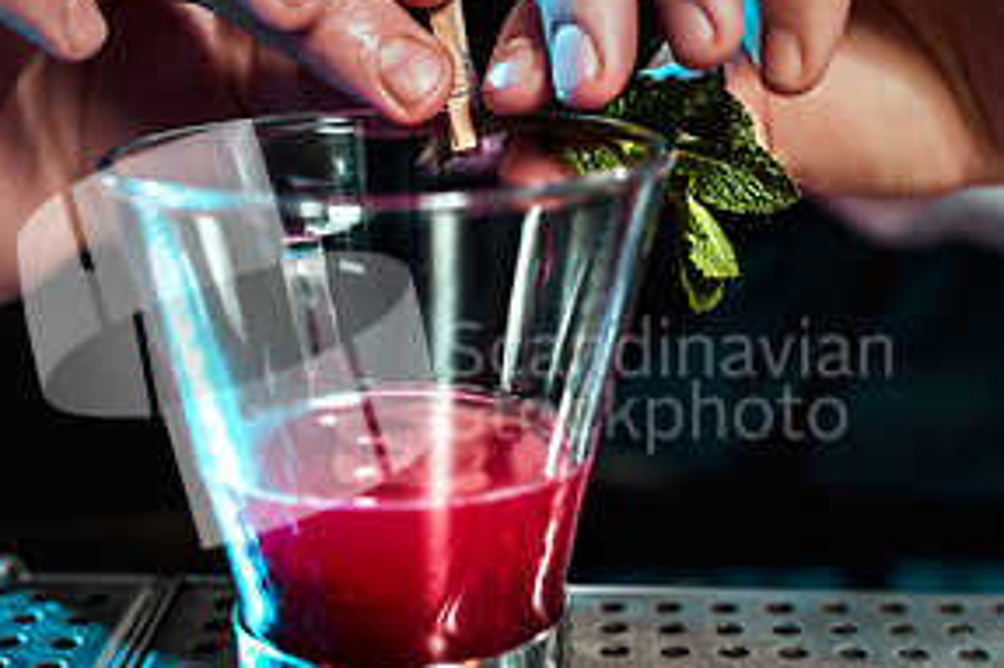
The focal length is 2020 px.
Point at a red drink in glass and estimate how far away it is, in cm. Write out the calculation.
Position in the image: (418, 529)
Edge pixels: (260, 578), (582, 477)
Apparent size = √((582 − 260)² + (578 − 477)²) = 337 px
Physical size ≈ 5.0 cm
Distance from the camera = focal length × physical size / apparent size = 2020 × 5.0 / 337 = 30.0 cm
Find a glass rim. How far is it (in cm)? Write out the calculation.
Position in the image: (393, 201)
Edge pixels: (99, 173), (673, 159)
Apparent size = √((673 − 99)² + (173 − 159)²) = 574 px
Physical size ≈ 8.0 cm
Distance from the camera = focal length × physical size / apparent size = 2020 × 8.0 / 574 = 28.2 cm
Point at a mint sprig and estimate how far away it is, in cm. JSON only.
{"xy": [697, 162], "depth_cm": 35.0}
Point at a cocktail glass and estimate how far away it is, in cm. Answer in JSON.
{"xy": [390, 435], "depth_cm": 30.1}
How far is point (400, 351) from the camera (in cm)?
30.1
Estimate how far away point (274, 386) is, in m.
0.305
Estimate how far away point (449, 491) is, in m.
0.292
